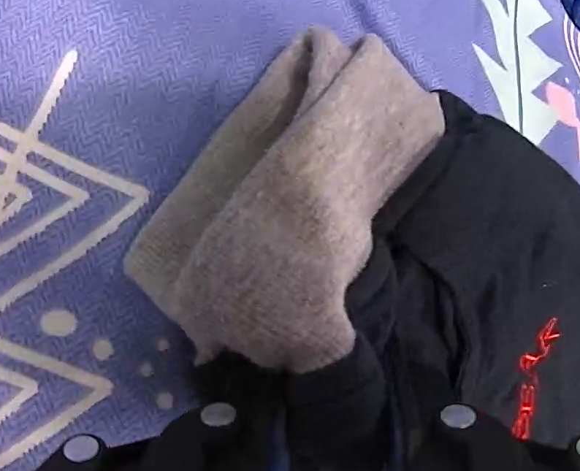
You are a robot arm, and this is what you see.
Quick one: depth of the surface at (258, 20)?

Roughly 149 mm

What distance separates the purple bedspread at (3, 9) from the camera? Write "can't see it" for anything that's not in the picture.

Roughly 103 mm

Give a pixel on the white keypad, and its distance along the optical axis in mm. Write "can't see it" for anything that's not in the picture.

can't see it

